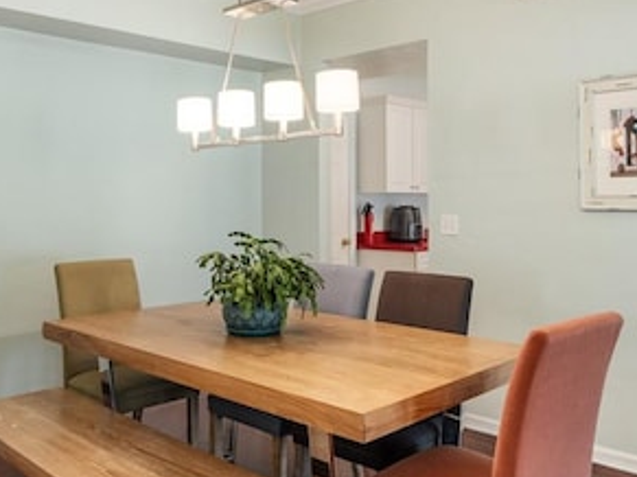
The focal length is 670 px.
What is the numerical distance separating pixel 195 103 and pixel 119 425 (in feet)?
4.22

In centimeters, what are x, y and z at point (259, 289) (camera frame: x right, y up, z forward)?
(-22, -18, 246)

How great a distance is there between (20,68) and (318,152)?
1.89 meters

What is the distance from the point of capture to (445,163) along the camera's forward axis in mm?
3762

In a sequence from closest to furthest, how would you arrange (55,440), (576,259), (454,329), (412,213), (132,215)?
(55,440) < (454,329) < (576,259) < (132,215) < (412,213)

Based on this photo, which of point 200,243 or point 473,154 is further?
point 200,243

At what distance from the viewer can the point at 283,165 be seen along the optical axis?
4.72 metres

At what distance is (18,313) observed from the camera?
3.65 metres

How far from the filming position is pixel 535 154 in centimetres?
340

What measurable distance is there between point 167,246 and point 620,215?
2.68m

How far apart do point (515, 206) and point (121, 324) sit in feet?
6.71

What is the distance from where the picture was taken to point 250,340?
97.7 inches

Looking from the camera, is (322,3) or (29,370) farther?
(322,3)

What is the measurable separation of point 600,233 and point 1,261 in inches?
121

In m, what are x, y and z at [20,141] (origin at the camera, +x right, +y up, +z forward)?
(-1.63, 0.54, 3.60)

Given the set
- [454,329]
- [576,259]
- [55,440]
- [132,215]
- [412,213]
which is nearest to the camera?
[55,440]

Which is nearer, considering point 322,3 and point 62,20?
point 62,20

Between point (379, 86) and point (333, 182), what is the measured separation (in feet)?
6.57

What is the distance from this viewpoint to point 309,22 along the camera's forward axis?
4.50 metres

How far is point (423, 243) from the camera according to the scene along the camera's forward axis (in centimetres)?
559

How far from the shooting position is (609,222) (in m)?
3.17

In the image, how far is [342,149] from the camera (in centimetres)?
479

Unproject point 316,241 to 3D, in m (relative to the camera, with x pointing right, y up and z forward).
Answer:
(-0.02, -0.01, 4.55)
